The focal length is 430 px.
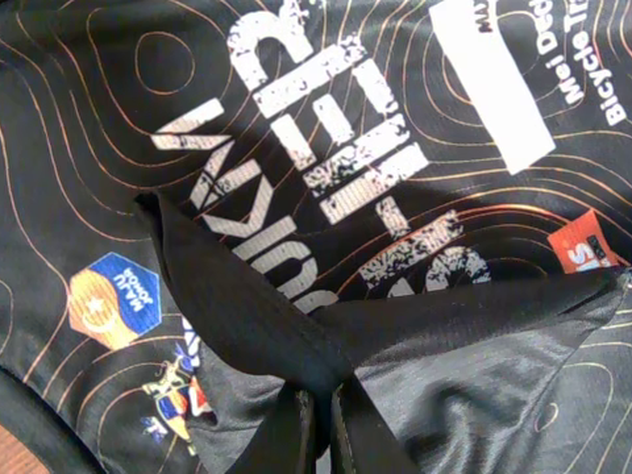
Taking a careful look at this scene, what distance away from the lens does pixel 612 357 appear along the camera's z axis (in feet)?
0.628

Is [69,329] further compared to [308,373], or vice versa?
[69,329]

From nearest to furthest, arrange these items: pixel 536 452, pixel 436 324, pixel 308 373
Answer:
pixel 308 373 → pixel 436 324 → pixel 536 452

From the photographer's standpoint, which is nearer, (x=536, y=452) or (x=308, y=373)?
(x=308, y=373)

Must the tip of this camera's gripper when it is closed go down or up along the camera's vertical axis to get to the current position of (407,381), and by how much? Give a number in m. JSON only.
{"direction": "down", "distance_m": 0.025}

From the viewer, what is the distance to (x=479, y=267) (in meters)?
0.188

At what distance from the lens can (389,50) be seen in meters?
0.179

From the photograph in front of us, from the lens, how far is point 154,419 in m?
0.177

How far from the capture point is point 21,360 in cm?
17.3

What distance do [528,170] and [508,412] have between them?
4.18 inches

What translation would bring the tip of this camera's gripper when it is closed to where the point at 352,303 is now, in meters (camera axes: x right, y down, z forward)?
(0.015, -0.006, 0.086)

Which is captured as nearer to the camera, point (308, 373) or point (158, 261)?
point (308, 373)

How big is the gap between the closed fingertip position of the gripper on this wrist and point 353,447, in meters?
0.036

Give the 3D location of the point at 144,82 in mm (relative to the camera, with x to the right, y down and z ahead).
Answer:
(-69, -62, 173)

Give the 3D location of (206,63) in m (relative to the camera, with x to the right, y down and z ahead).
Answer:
(-0.045, -0.070, 0.174)

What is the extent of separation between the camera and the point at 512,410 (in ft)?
0.599

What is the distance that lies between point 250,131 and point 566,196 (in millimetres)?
142

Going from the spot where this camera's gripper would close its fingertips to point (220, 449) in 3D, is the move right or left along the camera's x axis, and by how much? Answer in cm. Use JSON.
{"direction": "left", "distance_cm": 4.0}

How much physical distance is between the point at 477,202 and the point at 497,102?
4.4 centimetres

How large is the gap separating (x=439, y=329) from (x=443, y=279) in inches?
1.07

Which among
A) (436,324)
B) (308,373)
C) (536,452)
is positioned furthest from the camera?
(536,452)

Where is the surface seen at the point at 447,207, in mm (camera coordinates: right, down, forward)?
(57, -13, 185)

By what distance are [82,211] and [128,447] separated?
0.326ft

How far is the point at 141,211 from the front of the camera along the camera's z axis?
173 mm

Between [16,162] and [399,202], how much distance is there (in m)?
0.157

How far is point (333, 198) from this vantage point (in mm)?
182

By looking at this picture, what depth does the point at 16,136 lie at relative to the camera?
0.566ft
